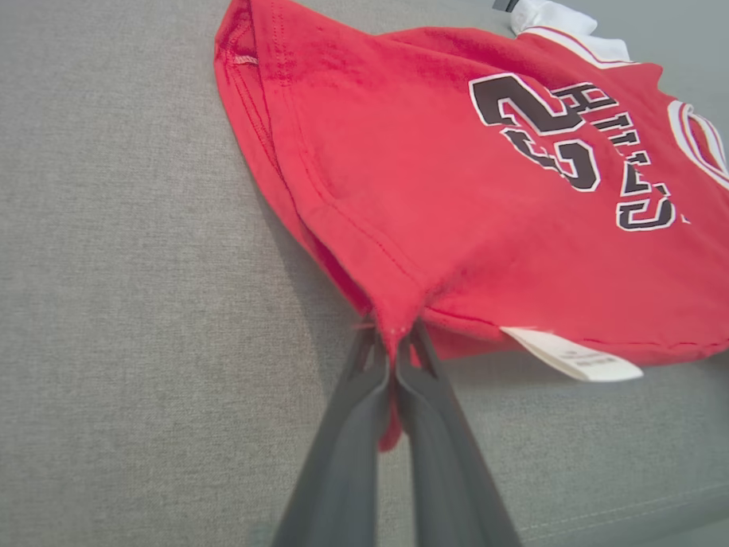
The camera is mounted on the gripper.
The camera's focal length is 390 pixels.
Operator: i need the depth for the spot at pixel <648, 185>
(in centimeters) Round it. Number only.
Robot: 27
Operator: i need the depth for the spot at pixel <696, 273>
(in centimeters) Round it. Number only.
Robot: 24
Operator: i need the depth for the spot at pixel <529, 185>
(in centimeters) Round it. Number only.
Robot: 23
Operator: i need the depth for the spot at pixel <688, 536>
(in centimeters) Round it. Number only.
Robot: 19
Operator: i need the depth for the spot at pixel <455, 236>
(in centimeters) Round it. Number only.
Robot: 19
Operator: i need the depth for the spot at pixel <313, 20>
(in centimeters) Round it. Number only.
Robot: 25
